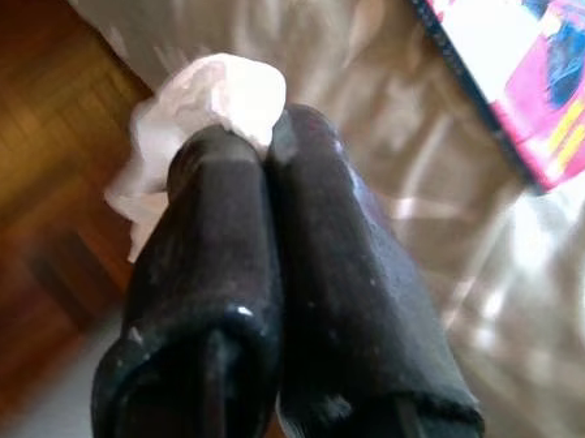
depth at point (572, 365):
11.8 in
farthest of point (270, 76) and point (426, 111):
point (426, 111)
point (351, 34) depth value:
9.9 in
